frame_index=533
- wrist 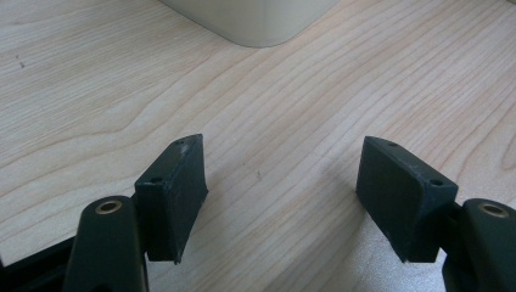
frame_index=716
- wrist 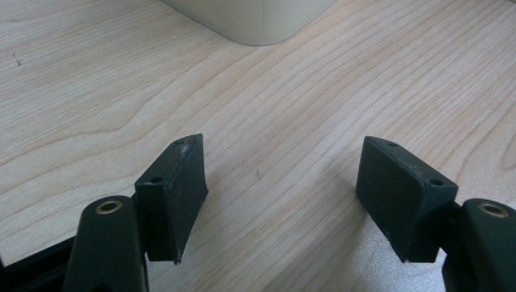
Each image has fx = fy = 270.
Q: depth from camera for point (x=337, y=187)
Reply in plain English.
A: From the viewpoint of this photo, point (x=337, y=187) is 4.2 in away.
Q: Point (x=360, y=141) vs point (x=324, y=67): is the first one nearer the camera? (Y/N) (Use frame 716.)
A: Y
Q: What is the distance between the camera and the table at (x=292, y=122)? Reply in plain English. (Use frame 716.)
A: The table at (x=292, y=122) lies at roughly 4.8 in from the camera.
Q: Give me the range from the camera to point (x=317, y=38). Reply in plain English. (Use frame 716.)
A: The distance from the camera to point (x=317, y=38) comes out to 5.8 in.
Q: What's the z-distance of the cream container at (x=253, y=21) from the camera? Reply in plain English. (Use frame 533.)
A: The cream container at (x=253, y=21) has a depth from the camera of 5.2 in.
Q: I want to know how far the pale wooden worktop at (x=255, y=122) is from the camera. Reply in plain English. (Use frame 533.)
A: The camera sees the pale wooden worktop at (x=255, y=122) at a depth of 4.8 in.
